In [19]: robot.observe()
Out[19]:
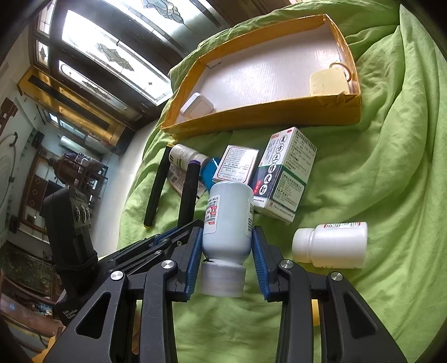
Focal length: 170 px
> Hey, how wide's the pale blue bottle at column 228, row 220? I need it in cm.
Roughly 3.0 centimeters.
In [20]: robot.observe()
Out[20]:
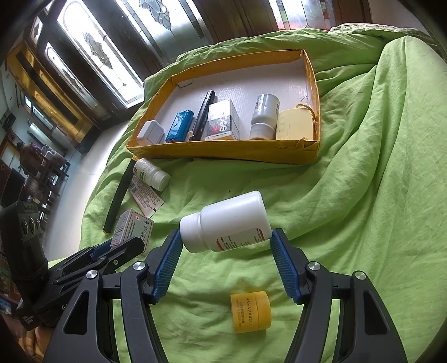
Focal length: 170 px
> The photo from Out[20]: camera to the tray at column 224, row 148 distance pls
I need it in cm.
Roughly 19.7 centimeters.
